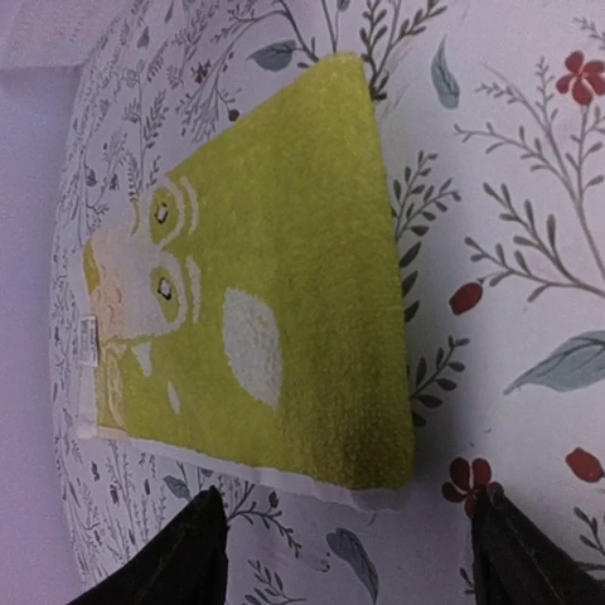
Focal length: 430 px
Is the end effector positioned to the right of the yellow-green terry towel at pixel [245, 303]? Answer in JSON.
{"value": true}

Which direction, right or left, would a robot push the yellow-green terry towel at pixel [245, 303] to get it to the white label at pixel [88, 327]? Answer in JSON.
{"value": "left"}

With the camera as the reference point, is the yellow-green terry towel at pixel [245, 303] farther or closer than the white label? Answer in JSON.
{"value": "closer"}

